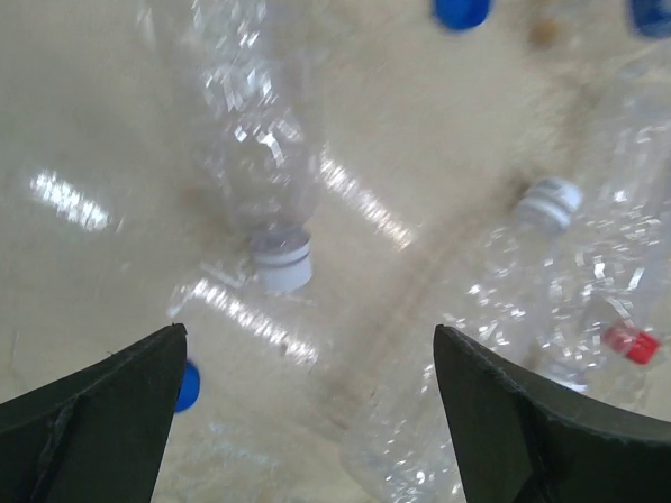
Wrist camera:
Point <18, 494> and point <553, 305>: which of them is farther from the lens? Point <553, 305>.
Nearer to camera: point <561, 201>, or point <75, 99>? Point <75, 99>.
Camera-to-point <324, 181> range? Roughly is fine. About 25 centimetres.
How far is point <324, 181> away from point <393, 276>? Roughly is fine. About 8 centimetres.
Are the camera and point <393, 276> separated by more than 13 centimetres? Yes.
